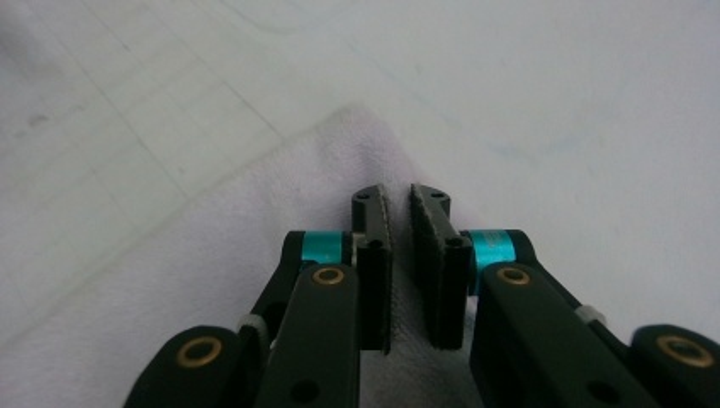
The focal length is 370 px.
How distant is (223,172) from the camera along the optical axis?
159mm

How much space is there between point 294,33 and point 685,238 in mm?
194

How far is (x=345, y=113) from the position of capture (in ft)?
0.544

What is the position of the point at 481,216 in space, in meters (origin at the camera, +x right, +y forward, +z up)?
(0.048, 0.145, -0.005)

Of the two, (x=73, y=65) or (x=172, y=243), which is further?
(x=73, y=65)

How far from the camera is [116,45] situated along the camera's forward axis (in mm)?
195

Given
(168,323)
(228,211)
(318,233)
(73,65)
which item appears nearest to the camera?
(318,233)

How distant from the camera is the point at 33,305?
0.141 metres

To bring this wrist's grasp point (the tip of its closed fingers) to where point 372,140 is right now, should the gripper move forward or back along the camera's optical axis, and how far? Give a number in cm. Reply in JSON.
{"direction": "forward", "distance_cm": 4.5}

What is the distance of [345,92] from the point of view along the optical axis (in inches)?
6.83

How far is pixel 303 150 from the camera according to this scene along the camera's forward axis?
158 mm

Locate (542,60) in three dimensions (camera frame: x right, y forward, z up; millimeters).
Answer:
(87, 175, 68)

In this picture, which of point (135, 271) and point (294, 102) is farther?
point (294, 102)

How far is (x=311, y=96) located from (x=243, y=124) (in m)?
0.034

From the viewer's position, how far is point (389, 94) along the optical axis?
0.172 m

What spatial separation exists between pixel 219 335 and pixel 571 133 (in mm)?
159

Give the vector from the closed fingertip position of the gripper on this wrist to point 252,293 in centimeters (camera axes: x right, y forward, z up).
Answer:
(-4.4, 0.9, -2.3)

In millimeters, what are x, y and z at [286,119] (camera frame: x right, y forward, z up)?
(-34, 169, 38)

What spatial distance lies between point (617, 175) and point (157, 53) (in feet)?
0.736

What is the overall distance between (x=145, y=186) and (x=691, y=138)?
23.3 cm

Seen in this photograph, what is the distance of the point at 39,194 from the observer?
16.0 centimetres

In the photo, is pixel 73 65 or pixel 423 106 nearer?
pixel 423 106

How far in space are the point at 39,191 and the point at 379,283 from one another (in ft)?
0.548

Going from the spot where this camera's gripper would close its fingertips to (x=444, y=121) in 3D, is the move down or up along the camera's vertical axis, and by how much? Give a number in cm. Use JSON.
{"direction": "up", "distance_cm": 4.3}

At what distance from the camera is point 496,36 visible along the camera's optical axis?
0.182 meters

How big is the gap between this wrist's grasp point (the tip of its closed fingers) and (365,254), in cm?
3.4

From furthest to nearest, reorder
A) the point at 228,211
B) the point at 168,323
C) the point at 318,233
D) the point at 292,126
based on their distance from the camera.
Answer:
the point at 292,126, the point at 228,211, the point at 168,323, the point at 318,233
